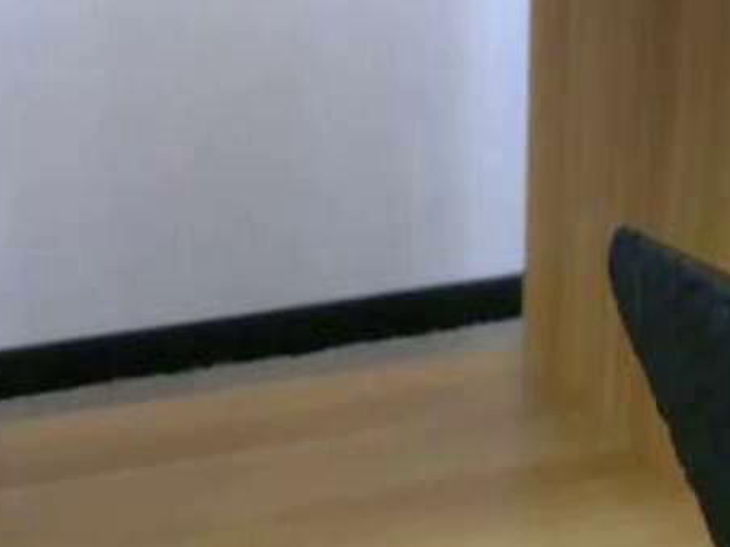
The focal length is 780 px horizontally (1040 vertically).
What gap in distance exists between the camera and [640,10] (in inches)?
22.89

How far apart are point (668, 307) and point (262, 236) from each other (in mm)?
904

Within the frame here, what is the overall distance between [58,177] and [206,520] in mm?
500

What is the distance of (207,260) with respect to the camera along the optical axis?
0.994m

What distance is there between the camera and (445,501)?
57.8 cm

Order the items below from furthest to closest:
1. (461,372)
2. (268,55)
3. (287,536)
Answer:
(268,55), (461,372), (287,536)

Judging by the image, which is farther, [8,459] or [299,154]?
[299,154]

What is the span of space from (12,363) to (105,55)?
12.68 inches

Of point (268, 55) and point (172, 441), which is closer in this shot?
point (172, 441)

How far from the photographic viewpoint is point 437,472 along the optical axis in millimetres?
609

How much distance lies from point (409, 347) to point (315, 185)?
20.4 cm

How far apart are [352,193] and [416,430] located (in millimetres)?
410

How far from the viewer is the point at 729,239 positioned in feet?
1.675

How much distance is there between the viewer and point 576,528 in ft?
1.813

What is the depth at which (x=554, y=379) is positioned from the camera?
28.70 inches

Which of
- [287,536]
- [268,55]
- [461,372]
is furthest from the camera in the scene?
[268,55]

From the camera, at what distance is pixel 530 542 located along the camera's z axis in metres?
0.540

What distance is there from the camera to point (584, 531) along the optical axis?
549mm

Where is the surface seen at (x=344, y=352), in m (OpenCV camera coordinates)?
(-0.030, 0.077, 1.040)

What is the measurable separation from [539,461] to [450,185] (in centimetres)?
47.9

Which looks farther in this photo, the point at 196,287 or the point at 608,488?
the point at 196,287

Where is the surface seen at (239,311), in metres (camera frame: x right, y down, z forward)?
(-0.166, 0.038, 1.020)

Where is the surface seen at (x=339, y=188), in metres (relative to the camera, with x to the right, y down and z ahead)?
(-0.036, -0.083, 1.018)
